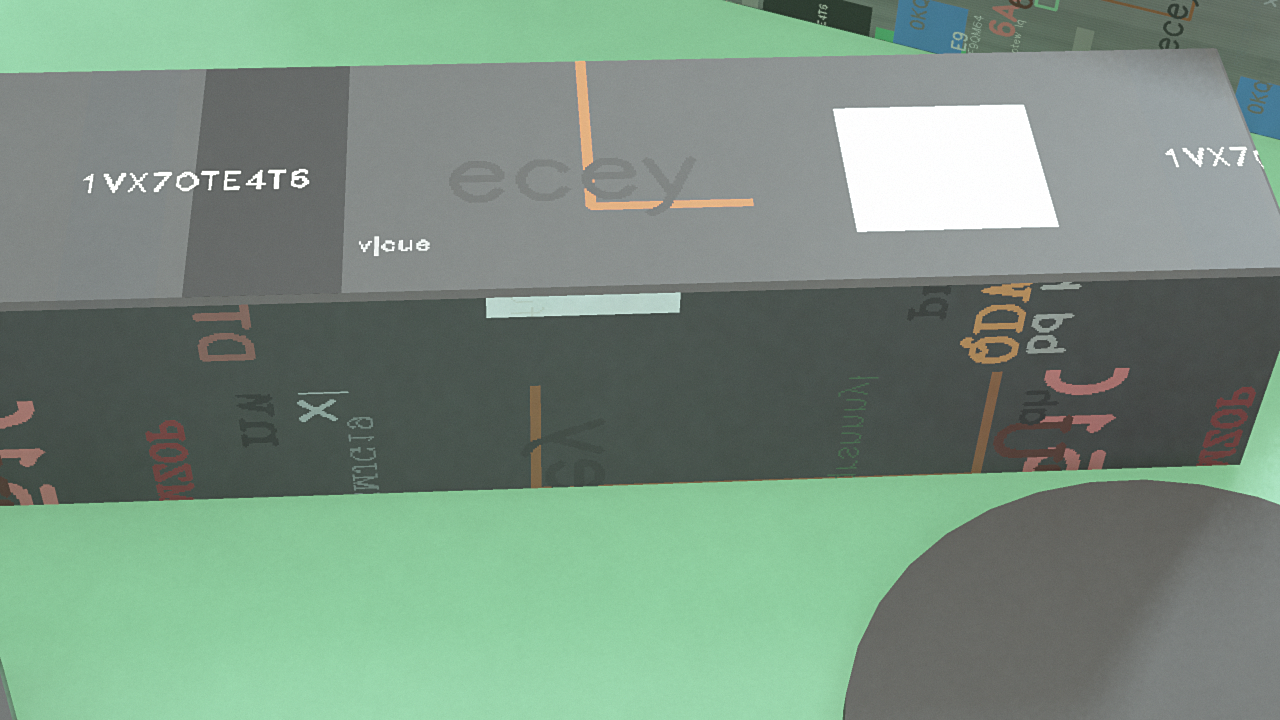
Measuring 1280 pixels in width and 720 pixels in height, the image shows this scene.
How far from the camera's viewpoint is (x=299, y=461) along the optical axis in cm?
29.7

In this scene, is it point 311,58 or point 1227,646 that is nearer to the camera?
point 1227,646

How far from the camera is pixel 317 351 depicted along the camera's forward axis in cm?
28.1

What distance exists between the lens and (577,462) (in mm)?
301

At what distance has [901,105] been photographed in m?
0.303

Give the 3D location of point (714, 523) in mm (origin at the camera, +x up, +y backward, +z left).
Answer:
(-23, -302, -10)

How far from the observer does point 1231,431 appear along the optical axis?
1.001 ft

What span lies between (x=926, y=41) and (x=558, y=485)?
11.6 cm

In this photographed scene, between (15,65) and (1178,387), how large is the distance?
197 millimetres

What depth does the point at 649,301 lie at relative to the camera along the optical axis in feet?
0.914

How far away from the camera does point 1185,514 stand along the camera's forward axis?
0.300 meters

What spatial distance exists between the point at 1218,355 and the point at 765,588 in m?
0.068

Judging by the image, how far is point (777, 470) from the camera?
305 millimetres

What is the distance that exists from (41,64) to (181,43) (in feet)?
0.076

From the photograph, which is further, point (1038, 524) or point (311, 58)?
point (311, 58)

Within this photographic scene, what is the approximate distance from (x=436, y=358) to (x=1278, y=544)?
0.116m

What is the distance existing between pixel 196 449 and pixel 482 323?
4.5 centimetres

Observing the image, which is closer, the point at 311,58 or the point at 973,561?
the point at 973,561

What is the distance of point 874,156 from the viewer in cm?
29.6

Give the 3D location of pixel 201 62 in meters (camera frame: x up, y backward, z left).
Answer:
(0.050, -0.367, 0.074)

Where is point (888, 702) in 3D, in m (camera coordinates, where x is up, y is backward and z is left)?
(-0.043, -0.277, -0.031)
